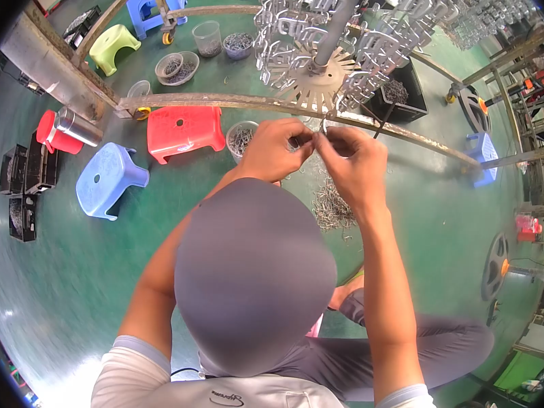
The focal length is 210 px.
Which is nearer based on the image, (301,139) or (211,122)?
(301,139)

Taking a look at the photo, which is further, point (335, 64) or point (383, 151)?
point (335, 64)

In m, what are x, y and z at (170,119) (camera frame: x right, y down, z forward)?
(-0.317, -0.260, 0.553)

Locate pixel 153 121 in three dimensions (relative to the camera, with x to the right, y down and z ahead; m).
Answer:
(-0.378, -0.257, 0.546)

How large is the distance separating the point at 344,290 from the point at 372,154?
0.511 meters

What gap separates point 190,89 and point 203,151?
260mm

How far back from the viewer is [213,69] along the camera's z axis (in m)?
0.663

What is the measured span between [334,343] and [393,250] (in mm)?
281

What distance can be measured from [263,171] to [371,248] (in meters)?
0.186

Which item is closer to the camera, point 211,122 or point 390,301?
point 390,301

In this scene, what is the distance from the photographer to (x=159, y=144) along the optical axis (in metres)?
0.553

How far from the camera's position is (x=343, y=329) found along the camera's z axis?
646 mm

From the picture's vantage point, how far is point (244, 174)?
0.296 meters

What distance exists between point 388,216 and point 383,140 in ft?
1.965

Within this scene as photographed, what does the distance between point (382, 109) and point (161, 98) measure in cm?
74.5

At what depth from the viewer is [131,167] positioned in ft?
1.717

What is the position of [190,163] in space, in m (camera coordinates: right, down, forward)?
(-0.281, -0.137, 0.670)

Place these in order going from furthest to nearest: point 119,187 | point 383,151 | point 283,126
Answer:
point 119,187
point 283,126
point 383,151

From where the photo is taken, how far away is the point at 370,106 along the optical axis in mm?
702

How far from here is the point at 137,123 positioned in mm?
633

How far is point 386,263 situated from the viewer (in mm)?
249

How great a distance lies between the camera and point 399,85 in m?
0.674

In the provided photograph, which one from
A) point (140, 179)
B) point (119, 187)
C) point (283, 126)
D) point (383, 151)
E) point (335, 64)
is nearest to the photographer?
point (383, 151)
